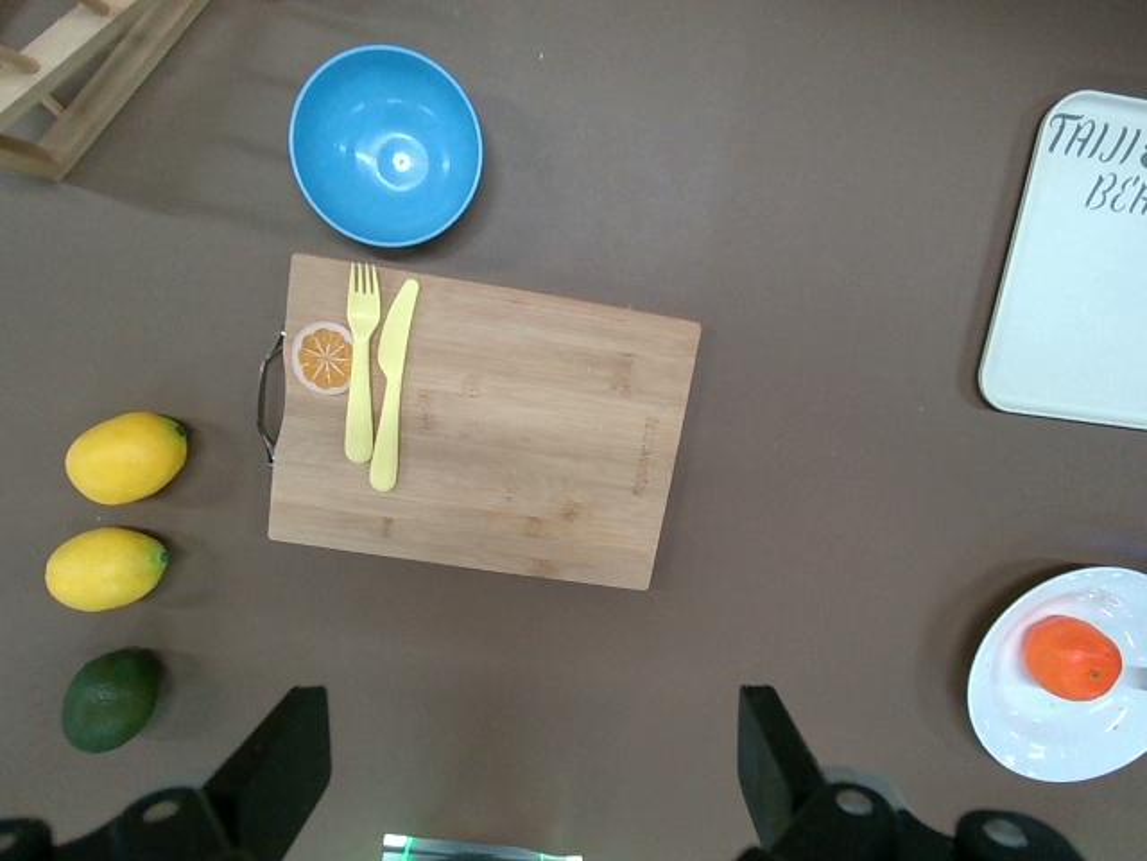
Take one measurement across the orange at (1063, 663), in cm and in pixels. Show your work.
Physical span ≈ 7.1 cm
Opposite edges: (1042, 686), (1097, 630)
Span in pixels = √((1097 − 1042)² + (686 − 630)²) = 78 px
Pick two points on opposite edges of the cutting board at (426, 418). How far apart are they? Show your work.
Physical span ≈ 32.6 cm
Opposite edges: (285, 396), (675, 457)
Span in pixels = √((675 − 285)² + (457 − 396)²) = 395 px
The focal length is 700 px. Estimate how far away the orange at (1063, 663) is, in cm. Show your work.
Distance from the camera = focal length × physical span / span in pixels = 700 × 7.1 / 78 = 63.7 cm
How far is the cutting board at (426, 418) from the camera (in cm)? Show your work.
Distance from the camera = focal length × physical span / span in pixels = 700 × 32.6 / 395 = 57.8 cm
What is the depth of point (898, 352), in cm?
60.3
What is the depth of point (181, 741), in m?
0.63
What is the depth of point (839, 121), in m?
0.56
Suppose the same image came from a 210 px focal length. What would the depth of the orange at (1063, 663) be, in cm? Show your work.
Distance from the camera = focal length × physical span / span in pixels = 210 × 7.1 / 78 = 19.1 cm
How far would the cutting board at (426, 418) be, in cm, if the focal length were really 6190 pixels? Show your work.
Distance from the camera = focal length × physical span / span in pixels = 6190 × 32.6 / 395 = 510.9 cm
